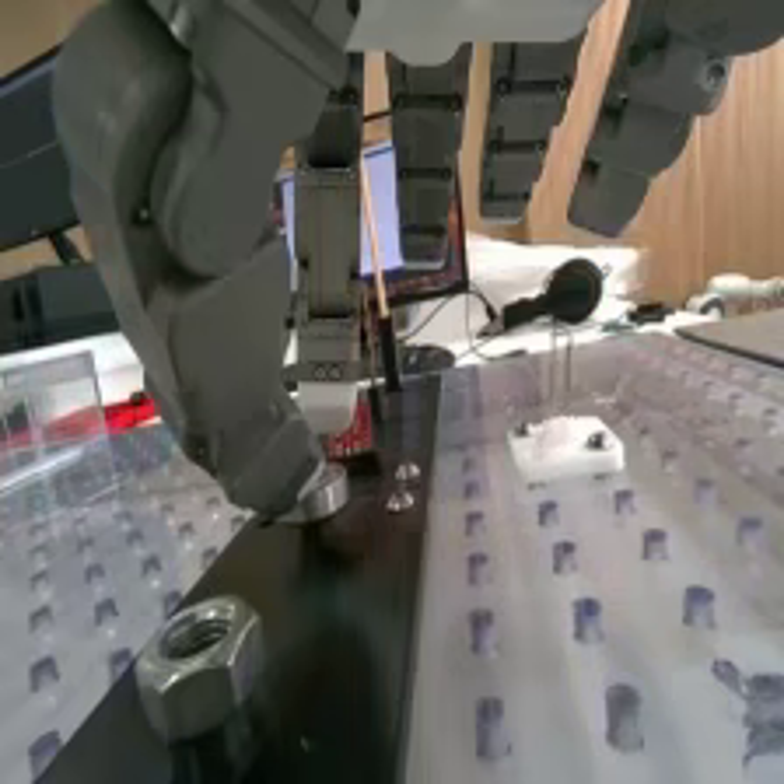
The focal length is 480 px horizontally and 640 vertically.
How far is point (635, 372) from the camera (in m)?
0.288
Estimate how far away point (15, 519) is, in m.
0.261
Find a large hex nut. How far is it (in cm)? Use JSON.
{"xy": [204, 663], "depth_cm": 7.7}
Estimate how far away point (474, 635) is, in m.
0.112
